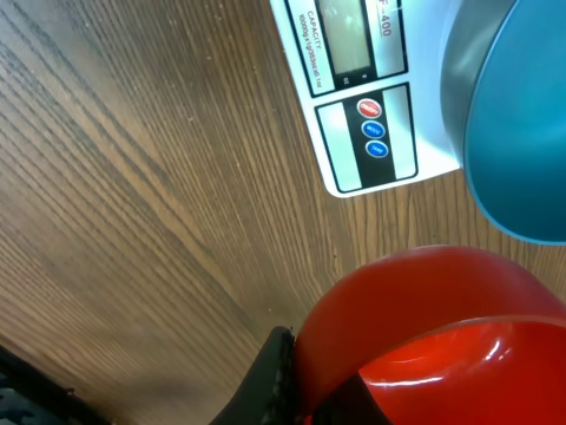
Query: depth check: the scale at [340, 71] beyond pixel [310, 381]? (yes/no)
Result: Yes
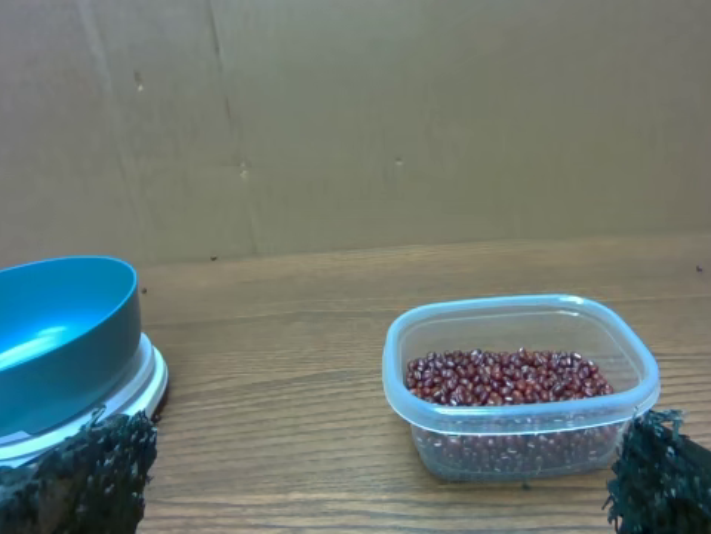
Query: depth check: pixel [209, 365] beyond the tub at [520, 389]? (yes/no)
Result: Yes
